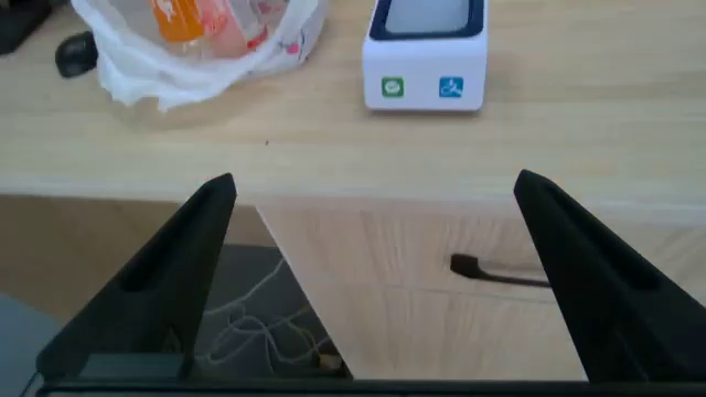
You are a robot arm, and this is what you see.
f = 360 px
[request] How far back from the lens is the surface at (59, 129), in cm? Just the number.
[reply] 39.4
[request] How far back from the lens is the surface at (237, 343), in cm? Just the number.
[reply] 117.2
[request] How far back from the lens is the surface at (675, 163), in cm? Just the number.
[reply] 25.1
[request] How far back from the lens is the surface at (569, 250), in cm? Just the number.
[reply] 9.2
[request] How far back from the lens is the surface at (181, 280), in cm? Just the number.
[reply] 8.0
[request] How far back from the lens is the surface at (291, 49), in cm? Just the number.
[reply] 37.2
